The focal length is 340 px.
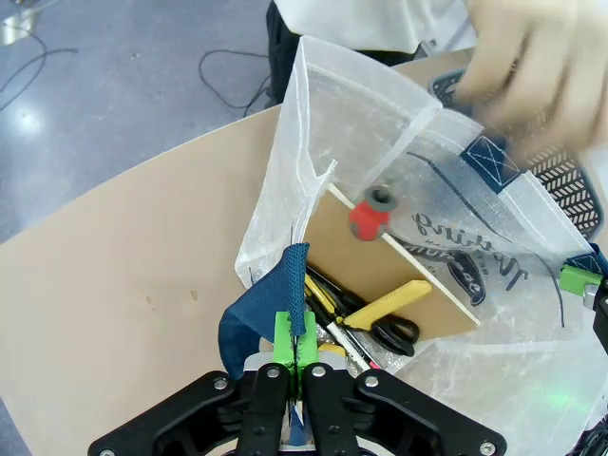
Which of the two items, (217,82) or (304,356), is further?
(217,82)

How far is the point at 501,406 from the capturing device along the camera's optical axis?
1.427 ft

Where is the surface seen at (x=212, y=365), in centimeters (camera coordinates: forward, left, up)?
(39.9, 10.5, -16.1)

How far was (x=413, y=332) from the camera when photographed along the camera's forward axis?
15.38 inches

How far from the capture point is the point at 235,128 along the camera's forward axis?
0.46 m

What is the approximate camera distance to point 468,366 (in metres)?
0.44

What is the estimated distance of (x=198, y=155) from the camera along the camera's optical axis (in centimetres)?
44.9

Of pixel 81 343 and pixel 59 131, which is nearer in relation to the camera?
pixel 81 343

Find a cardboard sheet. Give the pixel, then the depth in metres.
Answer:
(399, 271), 0.324 metres

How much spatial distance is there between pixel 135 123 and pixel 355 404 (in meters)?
1.50

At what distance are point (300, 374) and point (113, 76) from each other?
170.1cm

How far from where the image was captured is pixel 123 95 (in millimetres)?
1331

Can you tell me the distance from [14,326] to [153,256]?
0.823 feet

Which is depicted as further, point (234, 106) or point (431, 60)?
point (234, 106)

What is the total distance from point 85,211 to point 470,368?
1.953 ft

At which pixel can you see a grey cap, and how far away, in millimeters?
(370,214), 289 millimeters

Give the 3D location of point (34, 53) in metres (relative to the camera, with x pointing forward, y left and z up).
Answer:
(1.318, 1.461, 1.013)

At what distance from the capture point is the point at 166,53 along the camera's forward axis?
139.8 cm

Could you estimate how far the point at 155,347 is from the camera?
393 mm
